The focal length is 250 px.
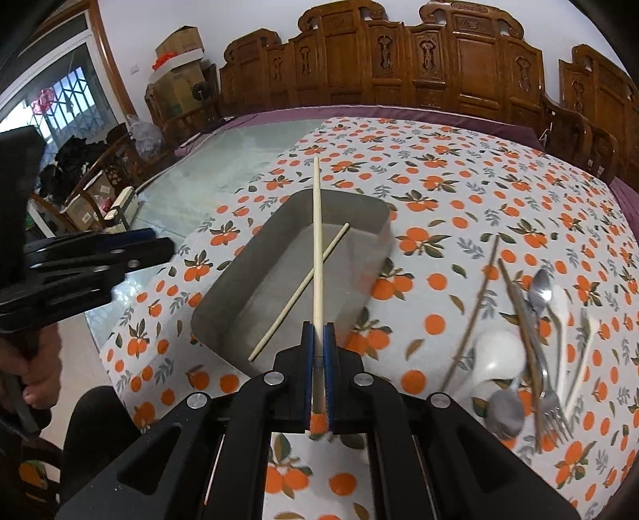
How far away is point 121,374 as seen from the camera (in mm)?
229

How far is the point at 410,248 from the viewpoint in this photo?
0.874ft

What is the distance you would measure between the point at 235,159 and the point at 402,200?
1.541 feet

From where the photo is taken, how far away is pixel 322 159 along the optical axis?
45.2cm

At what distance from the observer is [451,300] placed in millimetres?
215

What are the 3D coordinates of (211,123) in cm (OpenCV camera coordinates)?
(-82.6, -113.8, 153.2)

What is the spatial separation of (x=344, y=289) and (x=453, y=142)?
0.43m

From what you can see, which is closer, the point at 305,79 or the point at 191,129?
the point at 305,79

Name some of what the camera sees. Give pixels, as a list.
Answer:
- held chopstick [318, 240]

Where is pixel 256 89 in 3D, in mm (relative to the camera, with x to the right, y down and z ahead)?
(-425, -1253, 1340)

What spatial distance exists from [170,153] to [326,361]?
200.1 centimetres

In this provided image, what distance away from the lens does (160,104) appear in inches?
50.35

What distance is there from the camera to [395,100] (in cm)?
98.9

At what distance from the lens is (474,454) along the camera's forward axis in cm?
4.4

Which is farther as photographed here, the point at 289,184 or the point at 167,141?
the point at 167,141

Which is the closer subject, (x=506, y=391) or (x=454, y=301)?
(x=506, y=391)

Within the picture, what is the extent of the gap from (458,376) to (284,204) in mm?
252

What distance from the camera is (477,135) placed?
1.440 feet
